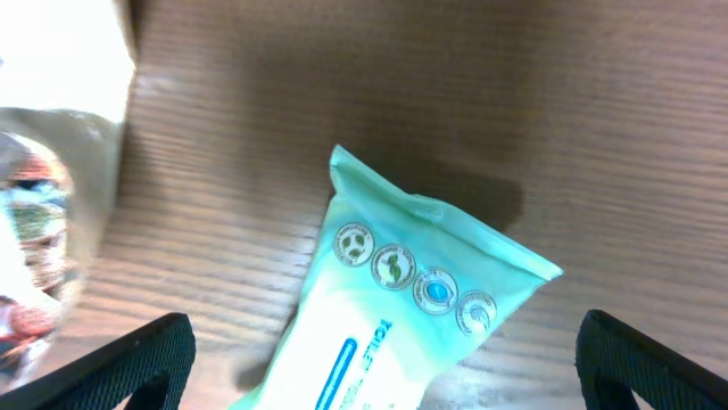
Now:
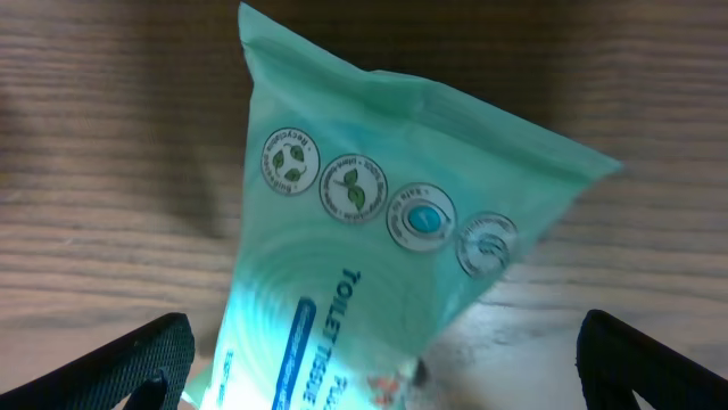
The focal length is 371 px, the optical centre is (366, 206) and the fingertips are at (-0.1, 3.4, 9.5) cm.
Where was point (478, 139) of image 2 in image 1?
[472, 244]
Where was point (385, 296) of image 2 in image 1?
[407, 341]
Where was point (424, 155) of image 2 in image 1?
[440, 250]
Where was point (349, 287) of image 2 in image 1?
[383, 332]
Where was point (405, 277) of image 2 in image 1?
[422, 329]
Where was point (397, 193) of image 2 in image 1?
[421, 272]
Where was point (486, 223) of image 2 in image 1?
[476, 299]
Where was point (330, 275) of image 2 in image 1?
[371, 322]
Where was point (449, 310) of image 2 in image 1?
[450, 355]
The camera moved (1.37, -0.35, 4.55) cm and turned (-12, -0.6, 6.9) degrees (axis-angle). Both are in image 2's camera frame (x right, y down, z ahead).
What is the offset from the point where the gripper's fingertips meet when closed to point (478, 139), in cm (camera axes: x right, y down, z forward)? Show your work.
In image 1: (472, 244)
Lens distortion: small
With the camera's turn undone = (472, 244) rotated by (12, 0.6, -6.9) degrees = (476, 153)
Parallax in y = 153 - 139 = 14 px
Pixels from centre = 153 - 206 = -53 px
Depth = (focal length × move down - pixels from centre × move ahead) / parallax = (371 × (-0.35) - (-53) × 4.55) / 14 = (-129.85 - (-241.15)) / 14 = 111.3 / 14 = 8.0 cm
Right of the camera = (x - centre x) × depth / focal length = (478 - 366) × 8.0 / 371 = 2.4 cm
Down from the camera = (y - centre y) × depth / focal length = (139 - 206) × 8.0 / 371 = -1.4 cm
From the fingertips = (right, down, depth) - fingertips = (2.4, -1.4, 8.0) - (-0.1, 3.4, 9.5) = (2.5, -4.8, -1.5) cm
Would the fingertips close on that exact spot? no
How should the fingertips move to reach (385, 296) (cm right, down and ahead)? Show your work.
In image 1: (407, 341)
Lens distortion: small
With the camera's turn undone = (407, 341) rotated by (12, 0.6, -6.9) degrees = (419, 253)
Parallax in y = 253 - 296 = -43 px
Pixels from centre = 253 - 206 = 47 px
Depth = (focal length × move down - pixels from centre × move ahead) / parallax = (371 × (-0.35) - 47 × 4.55) / (-43) = (-129.85 - 213.85) / (-43) = -343.7 / (-43) = 8.0 cm
Right of the camera = (x - centre x) × depth / focal length = (385 - 366) × 8.0 / 371 = 0.4 cm
Down from the camera = (y - centre y) × depth / focal length = (296 - 206) × 8.0 / 371 = 1.9 cm
From the fingertips = (right, down, depth) - fingertips = (0.4, 1.9, 8.0) - (-0.1, 3.4, 9.5) = (0.5, -1.5, -1.5) cm
Would the fingertips close on that exact spot? no
